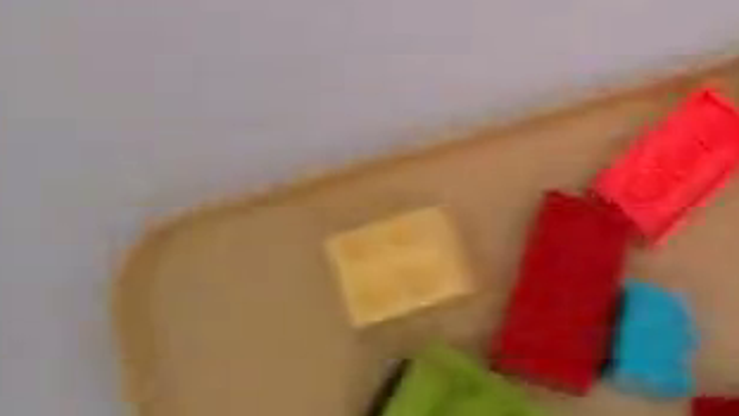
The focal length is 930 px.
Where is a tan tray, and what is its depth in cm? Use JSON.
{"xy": [253, 379], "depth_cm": 31.1}
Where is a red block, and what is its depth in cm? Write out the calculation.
Pixel: (706, 141)
Edges: (651, 131), (708, 195)
Size in pixels = √((708 − 651)² + (195 − 131)²) = 86 px
Physical size ≈ 3.1 cm
Distance from the camera = focal length × physical size / size in pixels = 930 × 3.1 / 86 = 33.5 cm
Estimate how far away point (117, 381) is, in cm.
31.0
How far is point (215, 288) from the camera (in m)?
0.319
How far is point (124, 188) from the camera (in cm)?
33.0
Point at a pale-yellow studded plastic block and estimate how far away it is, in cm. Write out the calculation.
Pixel: (400, 262)
Edges: (340, 284), (460, 245)
Size in pixels = √((460 − 340)² + (284 − 245)²) = 126 px
Physical size ≈ 4.3 cm
Distance from the camera = focal length × physical size / size in pixels = 930 × 4.3 / 126 = 31.7 cm
